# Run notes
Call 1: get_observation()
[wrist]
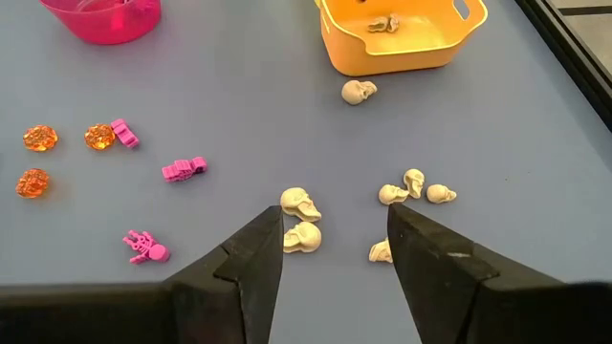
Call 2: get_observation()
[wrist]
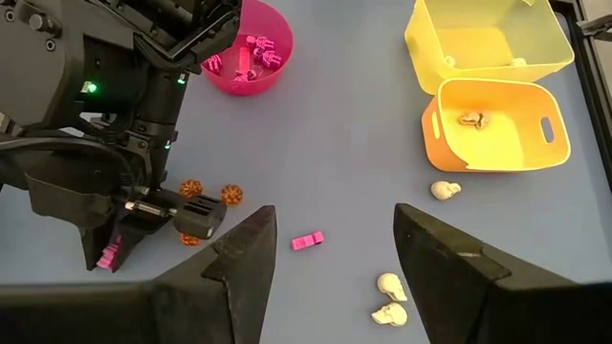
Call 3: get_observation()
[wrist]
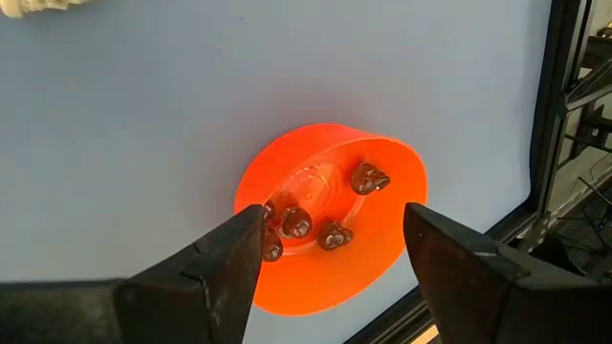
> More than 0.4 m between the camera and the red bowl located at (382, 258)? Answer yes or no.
no
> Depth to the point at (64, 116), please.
0.123 m
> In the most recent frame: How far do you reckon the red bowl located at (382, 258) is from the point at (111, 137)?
0.170 m
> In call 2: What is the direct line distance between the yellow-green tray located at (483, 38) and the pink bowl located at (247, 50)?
0.352 m
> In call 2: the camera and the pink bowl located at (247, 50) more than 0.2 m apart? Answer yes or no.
yes
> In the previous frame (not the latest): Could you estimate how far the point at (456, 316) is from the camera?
0.071 m
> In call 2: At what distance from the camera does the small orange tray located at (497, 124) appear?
0.412 m
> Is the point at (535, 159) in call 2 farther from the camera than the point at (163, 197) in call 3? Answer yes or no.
yes
